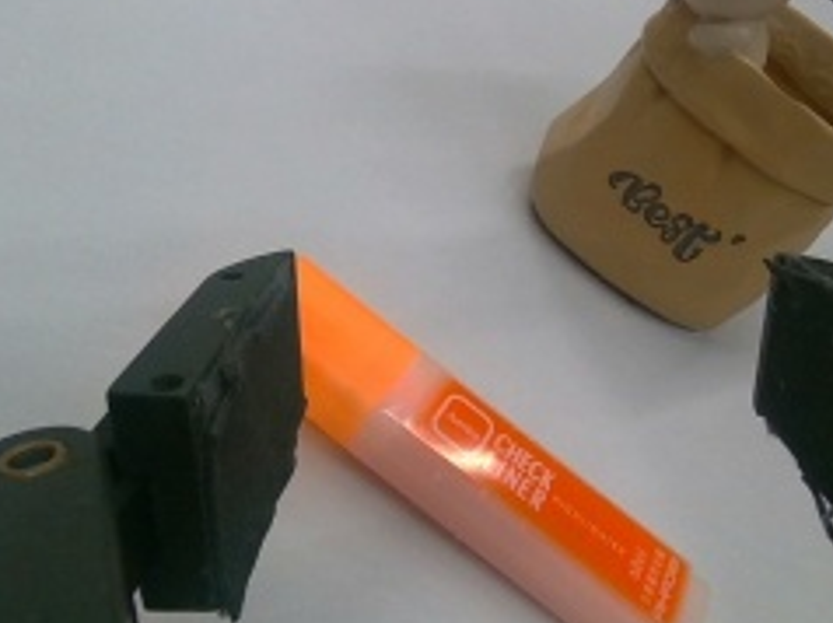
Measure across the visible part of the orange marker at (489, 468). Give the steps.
Real span ≈ 2.5 cm
Endpoints: (442, 527), (519, 431)
Apparent span = √((519 − 442)² + (527 − 431)²) = 123 px
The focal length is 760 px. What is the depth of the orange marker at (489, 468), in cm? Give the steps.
Distance from the camera = focal length × real span / apparent span = 760 × 2.5 / 123 = 15.4 cm
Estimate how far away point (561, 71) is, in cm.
31.6
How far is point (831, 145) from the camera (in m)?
0.18
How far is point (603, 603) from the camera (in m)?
0.15
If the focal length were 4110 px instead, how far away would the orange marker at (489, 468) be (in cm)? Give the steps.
Distance from the camera = focal length × real span / apparent span = 4110 × 2.5 / 123 = 83.5 cm
